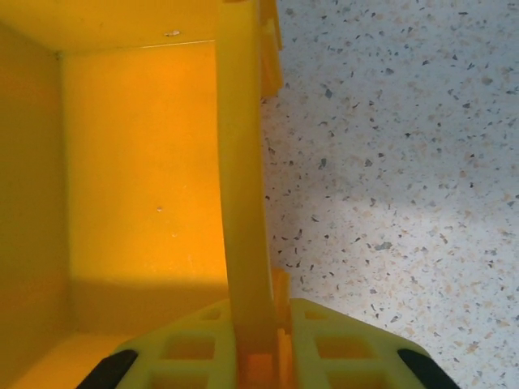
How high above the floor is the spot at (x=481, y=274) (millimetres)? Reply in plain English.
Its height is 0 mm.
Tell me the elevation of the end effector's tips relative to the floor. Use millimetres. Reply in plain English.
I'd estimate 58 mm.
